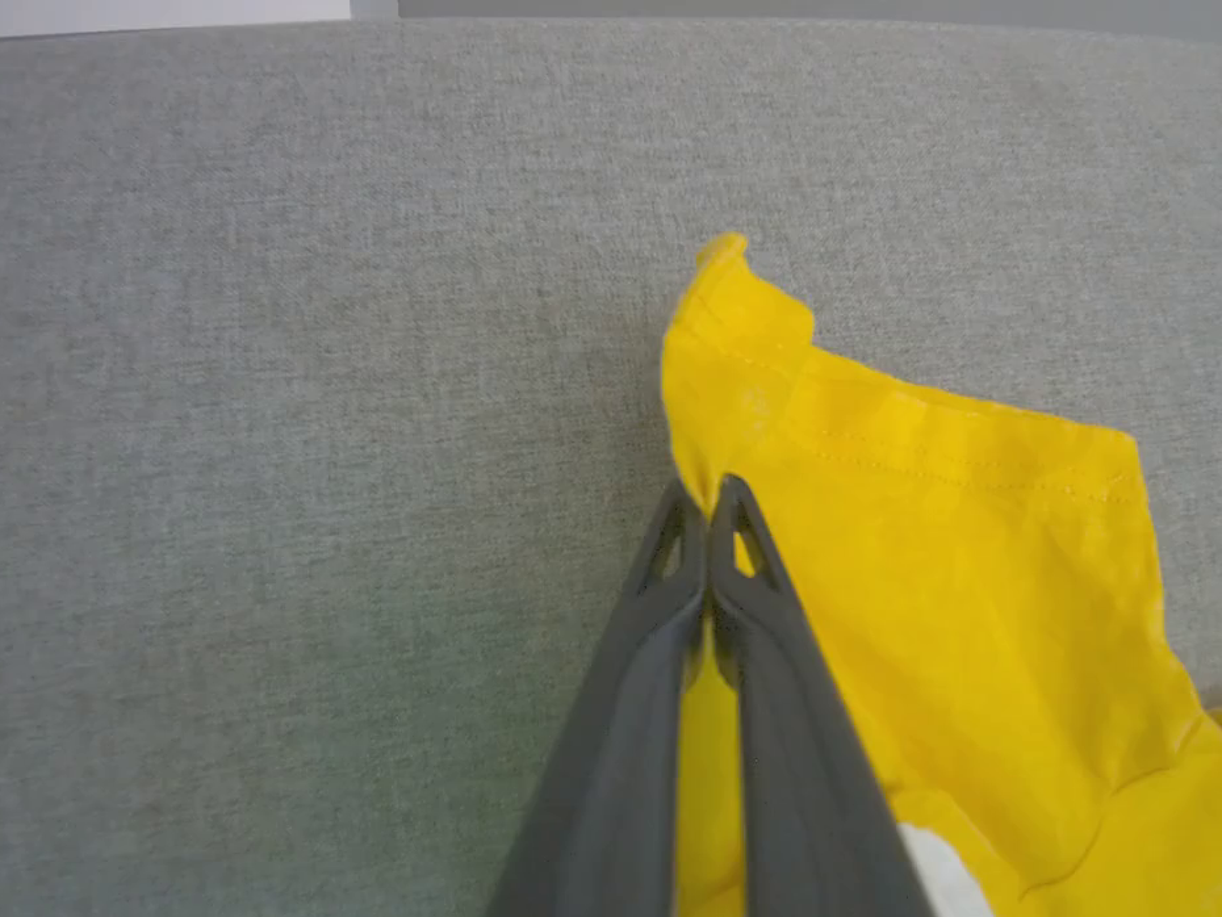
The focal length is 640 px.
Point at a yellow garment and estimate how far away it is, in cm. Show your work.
Pixel: (1121, 803)
Endpoints: (956, 851), (1140, 473)
Apparent size = sqrt((1140 - 956)**2 + (851 - 473)**2) = 420 px
Physical size ~ 9.6 cm
Distance from the camera = focal length * physical size / apparent size = 640 * 9.6 / 420 = 14.6 cm
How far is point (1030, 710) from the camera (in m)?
0.145
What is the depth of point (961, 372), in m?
0.145
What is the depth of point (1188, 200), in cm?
16.8
